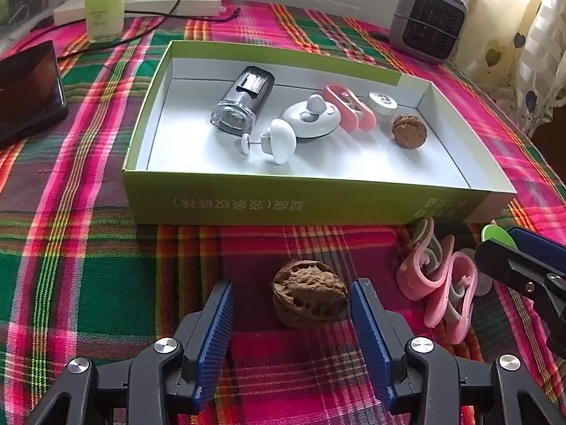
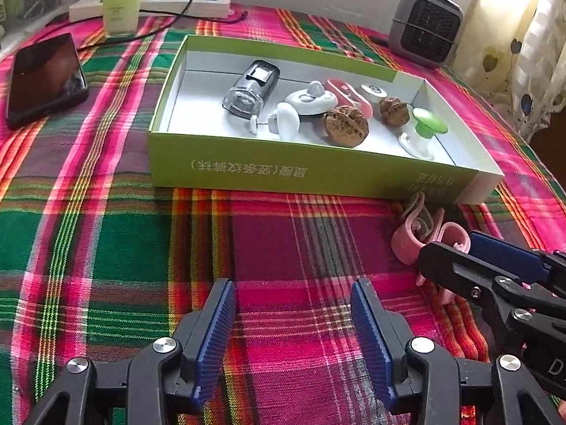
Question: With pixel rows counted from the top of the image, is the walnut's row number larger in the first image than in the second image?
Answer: Yes.

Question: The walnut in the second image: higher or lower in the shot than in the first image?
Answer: Higher.

